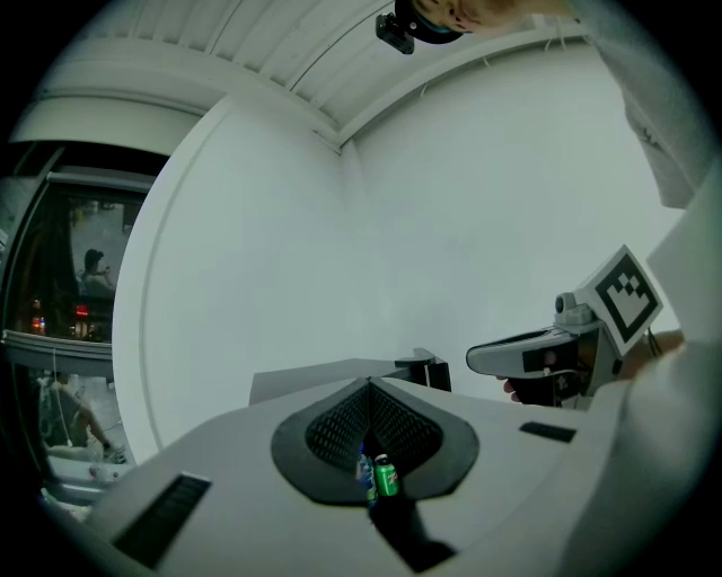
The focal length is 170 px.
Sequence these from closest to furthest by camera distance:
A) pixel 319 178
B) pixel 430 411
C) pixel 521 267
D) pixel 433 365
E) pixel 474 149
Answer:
pixel 430 411 < pixel 433 365 < pixel 521 267 < pixel 474 149 < pixel 319 178

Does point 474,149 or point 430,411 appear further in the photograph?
point 474,149

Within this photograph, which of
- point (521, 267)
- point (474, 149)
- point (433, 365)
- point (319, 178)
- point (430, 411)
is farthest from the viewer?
point (319, 178)

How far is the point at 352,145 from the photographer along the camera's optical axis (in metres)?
1.21

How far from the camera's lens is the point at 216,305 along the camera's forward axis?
0.46 metres

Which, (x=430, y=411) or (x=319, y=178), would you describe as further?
(x=319, y=178)

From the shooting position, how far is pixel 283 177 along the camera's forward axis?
2.585ft

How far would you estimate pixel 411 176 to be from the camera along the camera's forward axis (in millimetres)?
900

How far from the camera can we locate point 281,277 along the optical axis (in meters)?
0.67

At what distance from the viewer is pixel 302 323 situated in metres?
0.68

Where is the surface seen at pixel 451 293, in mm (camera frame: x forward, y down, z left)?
(723, 22, -400)

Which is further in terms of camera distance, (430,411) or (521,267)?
(521,267)

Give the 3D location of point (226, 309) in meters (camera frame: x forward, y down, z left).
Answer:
(0.482, 0.070, 0.466)

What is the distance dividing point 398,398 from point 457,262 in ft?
2.58

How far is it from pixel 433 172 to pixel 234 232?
1.04m

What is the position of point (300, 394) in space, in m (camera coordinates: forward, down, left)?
(0.084, 0.061, 0.036)

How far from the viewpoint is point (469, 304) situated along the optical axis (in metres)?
0.67

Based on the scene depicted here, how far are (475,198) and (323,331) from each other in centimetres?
97.2

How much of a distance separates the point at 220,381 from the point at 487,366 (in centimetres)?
66.8

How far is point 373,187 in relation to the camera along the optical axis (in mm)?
1044

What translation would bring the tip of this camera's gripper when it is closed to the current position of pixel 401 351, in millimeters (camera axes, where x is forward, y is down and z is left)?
(712, 263, -181)

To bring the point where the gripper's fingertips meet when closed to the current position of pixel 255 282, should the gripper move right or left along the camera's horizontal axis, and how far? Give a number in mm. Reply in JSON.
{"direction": "left", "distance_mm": 419}

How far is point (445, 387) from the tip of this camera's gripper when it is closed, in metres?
0.35

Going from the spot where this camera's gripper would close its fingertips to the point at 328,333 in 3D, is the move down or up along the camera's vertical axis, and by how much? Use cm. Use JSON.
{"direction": "down", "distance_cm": 15.3}

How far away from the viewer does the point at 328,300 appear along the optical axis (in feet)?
2.68

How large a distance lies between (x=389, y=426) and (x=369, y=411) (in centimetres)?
2.3

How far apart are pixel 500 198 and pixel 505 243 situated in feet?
0.75
